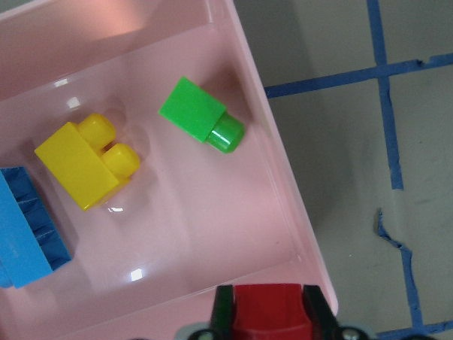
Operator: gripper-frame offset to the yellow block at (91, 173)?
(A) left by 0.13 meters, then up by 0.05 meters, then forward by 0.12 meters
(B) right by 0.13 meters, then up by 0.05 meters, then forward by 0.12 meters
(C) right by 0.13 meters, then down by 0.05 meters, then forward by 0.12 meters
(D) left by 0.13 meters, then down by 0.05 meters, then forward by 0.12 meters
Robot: (A) left by 0.13 meters, then up by 0.05 meters, then forward by 0.12 meters
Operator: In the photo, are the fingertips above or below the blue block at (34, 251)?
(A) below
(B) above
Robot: (A) below
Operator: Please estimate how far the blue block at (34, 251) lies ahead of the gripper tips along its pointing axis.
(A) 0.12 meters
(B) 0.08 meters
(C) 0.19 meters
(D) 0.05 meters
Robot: (A) 0.12 meters
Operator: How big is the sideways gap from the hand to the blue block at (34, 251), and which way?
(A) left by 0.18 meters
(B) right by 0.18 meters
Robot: (A) left by 0.18 meters
